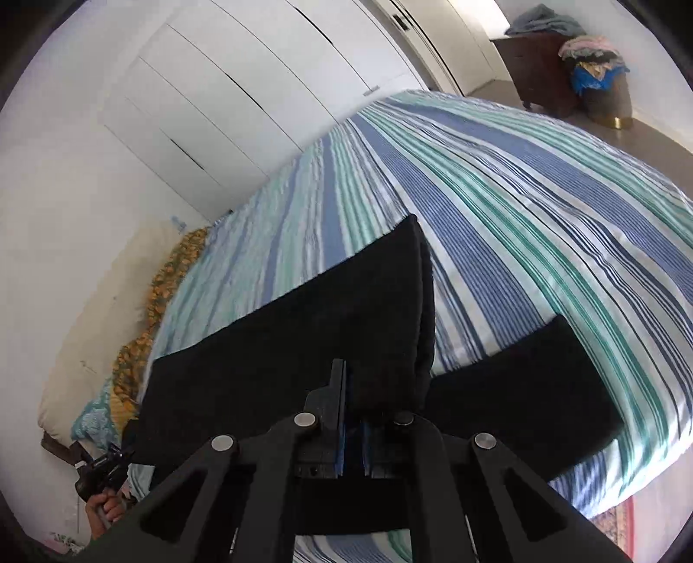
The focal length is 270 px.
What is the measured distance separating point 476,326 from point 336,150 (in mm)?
969

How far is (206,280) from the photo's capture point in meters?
1.06

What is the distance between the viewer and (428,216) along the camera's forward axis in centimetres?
39.3

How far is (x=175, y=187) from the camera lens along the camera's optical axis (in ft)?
6.69

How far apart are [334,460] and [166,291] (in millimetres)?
1447

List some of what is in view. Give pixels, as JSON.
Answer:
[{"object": "dark wooden cabinet", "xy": [541, 65]}, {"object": "pants", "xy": [280, 347]}]

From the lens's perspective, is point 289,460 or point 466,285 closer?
point 289,460

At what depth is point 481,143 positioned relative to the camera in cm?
41.0

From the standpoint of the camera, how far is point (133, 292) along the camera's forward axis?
1156 millimetres

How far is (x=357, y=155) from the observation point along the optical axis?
781mm

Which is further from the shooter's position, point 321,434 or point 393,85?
point 393,85

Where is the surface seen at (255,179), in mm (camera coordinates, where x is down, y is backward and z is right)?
(-1070, -2135, -845)

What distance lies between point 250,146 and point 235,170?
27.5 centimetres

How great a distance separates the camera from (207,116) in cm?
163.9

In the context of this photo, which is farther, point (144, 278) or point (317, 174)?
point (144, 278)

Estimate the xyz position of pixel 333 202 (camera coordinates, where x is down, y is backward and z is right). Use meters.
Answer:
(-0.243, -0.652, -0.041)

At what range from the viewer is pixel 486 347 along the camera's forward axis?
0.759 ft

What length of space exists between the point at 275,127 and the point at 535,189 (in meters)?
2.18
